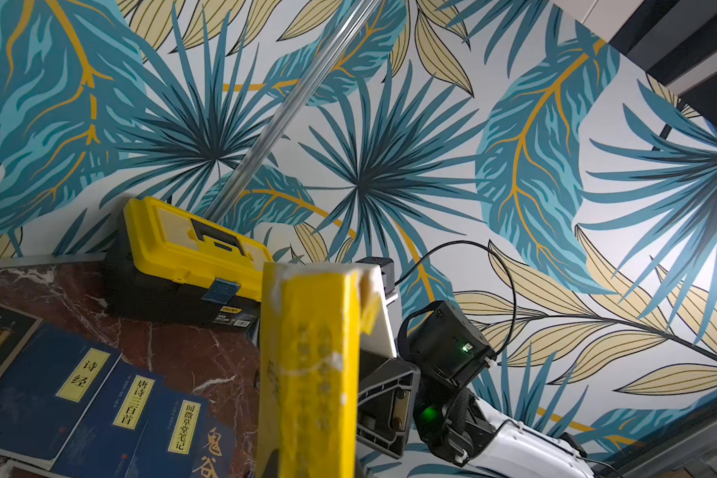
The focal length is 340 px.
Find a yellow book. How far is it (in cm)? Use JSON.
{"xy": [324, 299], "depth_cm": 6.2}
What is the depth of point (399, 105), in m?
0.76
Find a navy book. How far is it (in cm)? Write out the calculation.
Pixel: (28, 415)
Endpoints: (4, 374), (79, 421)
Apparent size = sqrt((79 - 4)**2 + (421 - 374)**2) = 89 px
True size ~ 11.4 cm
Distance from the camera = focal length * true size / apparent size = 340 * 11.4 / 89 = 43.6 cm
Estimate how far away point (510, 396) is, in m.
0.74
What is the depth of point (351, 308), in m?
0.06
